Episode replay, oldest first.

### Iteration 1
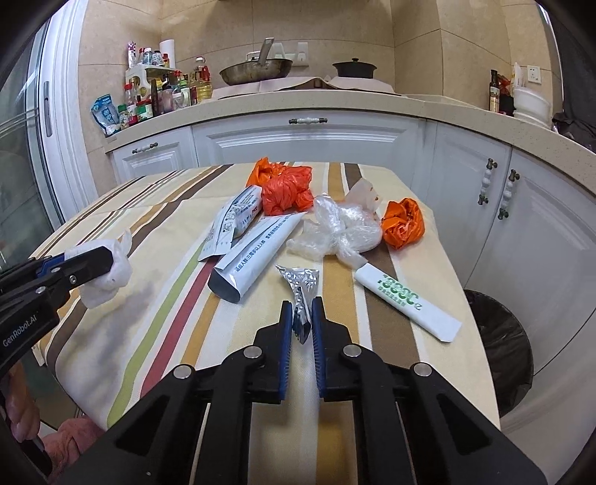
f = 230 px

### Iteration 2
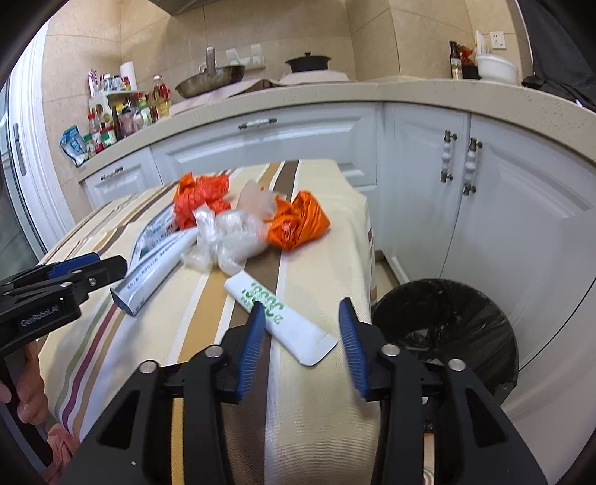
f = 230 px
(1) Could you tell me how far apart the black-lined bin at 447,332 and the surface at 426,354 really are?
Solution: 2.6 inches
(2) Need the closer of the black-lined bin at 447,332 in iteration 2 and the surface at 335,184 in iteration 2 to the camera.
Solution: The surface at 335,184 in iteration 2
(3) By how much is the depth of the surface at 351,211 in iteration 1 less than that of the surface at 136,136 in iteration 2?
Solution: 14.2 inches
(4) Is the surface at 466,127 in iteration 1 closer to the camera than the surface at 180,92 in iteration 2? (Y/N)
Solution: Y
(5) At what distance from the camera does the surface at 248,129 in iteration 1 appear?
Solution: 25.3 inches
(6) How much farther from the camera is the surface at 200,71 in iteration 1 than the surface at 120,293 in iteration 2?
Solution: 23.1 inches
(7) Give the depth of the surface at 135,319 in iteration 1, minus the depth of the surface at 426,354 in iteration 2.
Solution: -8.1 inches
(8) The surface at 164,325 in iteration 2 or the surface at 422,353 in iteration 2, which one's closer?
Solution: The surface at 164,325 in iteration 2
